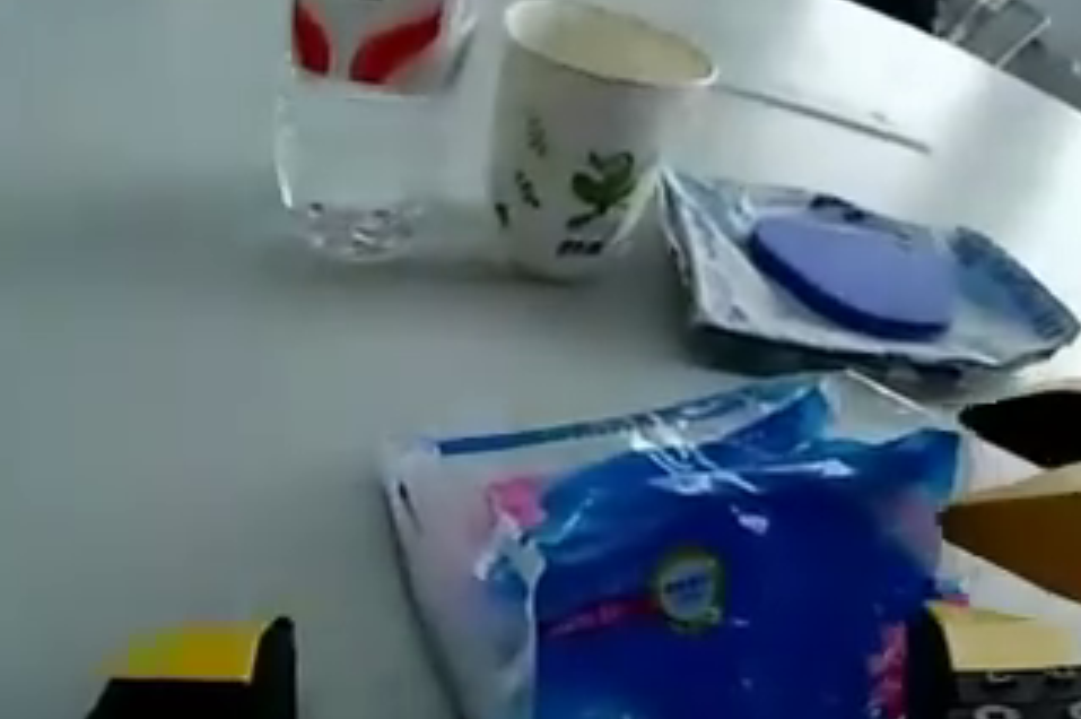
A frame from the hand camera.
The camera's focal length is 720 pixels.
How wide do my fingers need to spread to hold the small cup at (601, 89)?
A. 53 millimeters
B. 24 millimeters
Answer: A
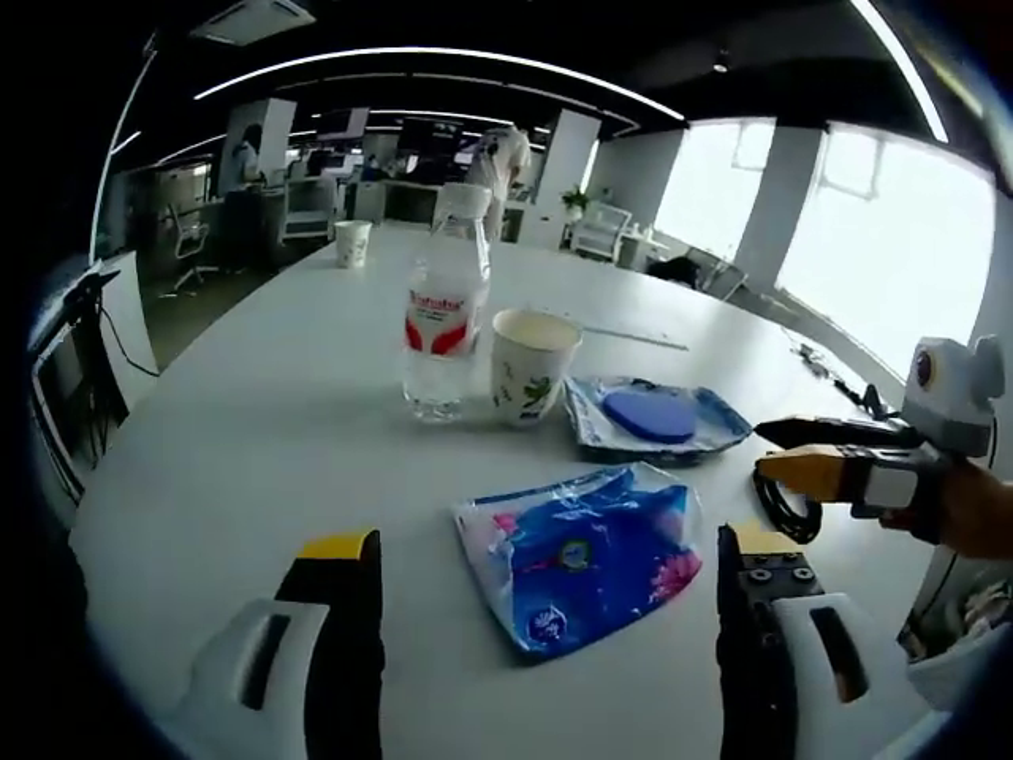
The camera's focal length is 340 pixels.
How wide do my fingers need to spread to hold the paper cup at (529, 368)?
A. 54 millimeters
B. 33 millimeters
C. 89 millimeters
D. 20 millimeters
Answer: A
